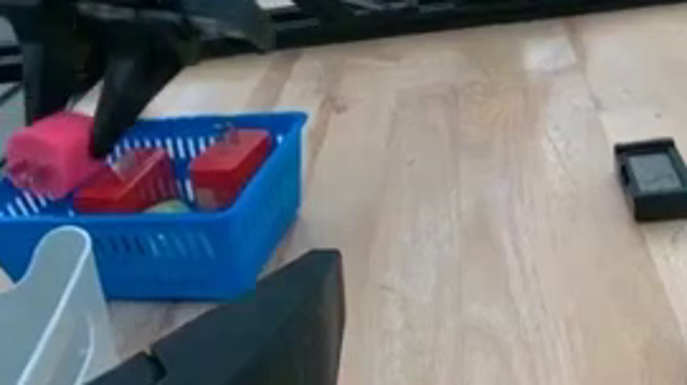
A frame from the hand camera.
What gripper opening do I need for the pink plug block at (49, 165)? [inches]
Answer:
Approximately 1.7 inches.
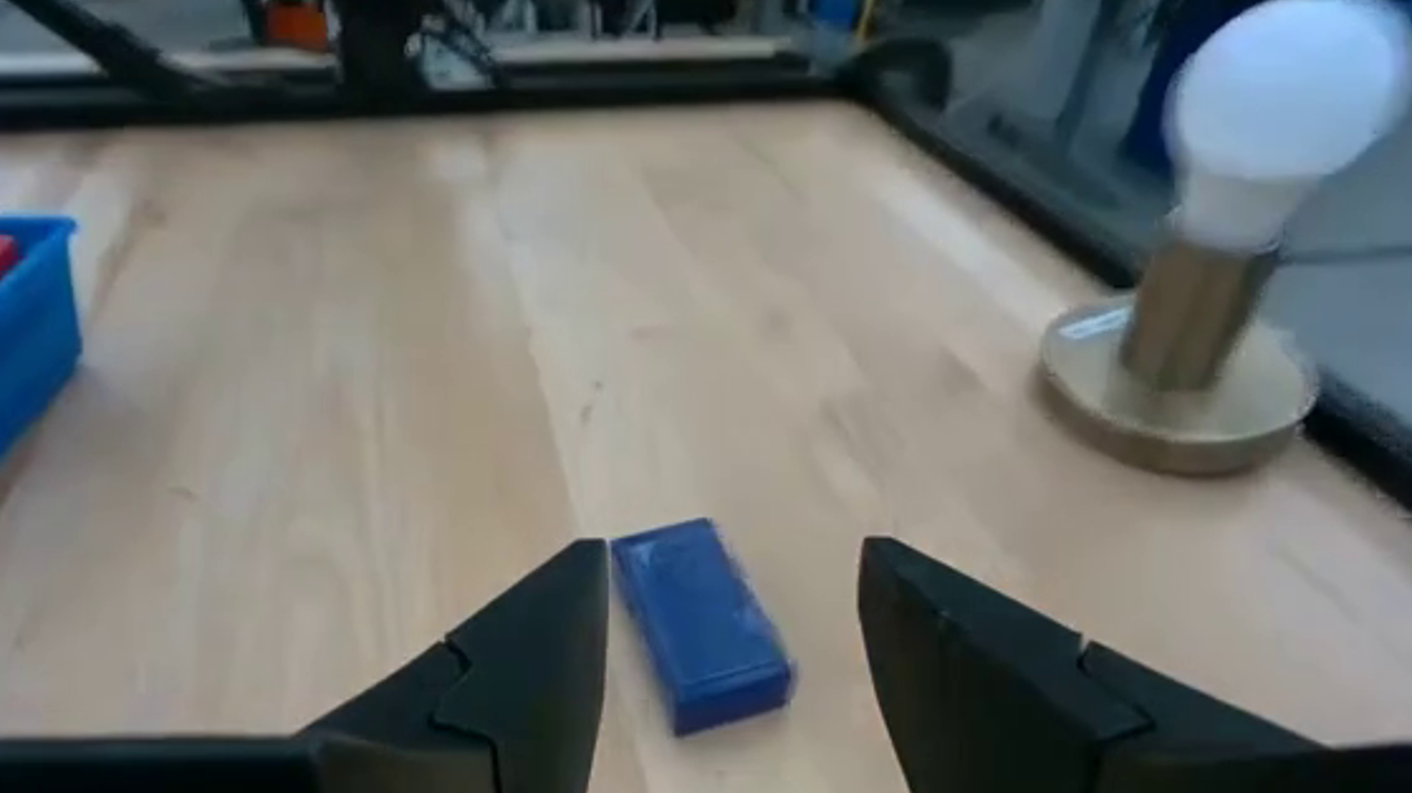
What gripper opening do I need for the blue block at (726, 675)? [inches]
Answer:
Approximately 1.3 inches.
